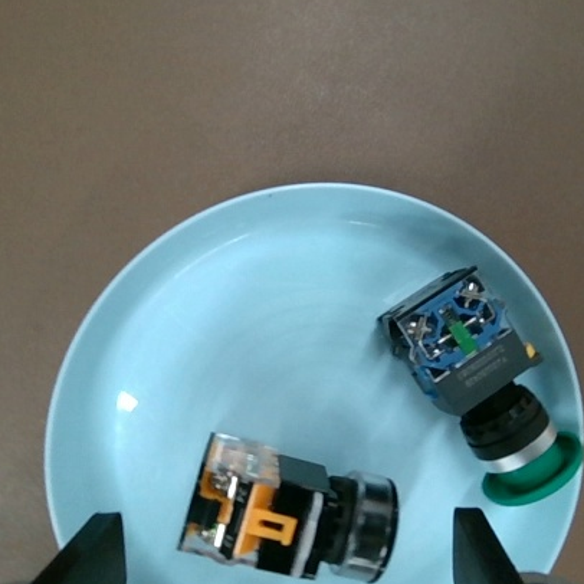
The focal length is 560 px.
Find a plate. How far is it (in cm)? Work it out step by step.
Pixel: (233, 327)
Opposite edges: (49, 417), (581, 417)
Apparent size = 581 - 49 = 532 px
Physical size ≈ 18.1 cm
Depth = focal length * physical size / apparent size = 560 * 18.1 / 532 = 19.1 cm
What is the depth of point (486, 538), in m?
0.131
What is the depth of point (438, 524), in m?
0.214
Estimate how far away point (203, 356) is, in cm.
20.0
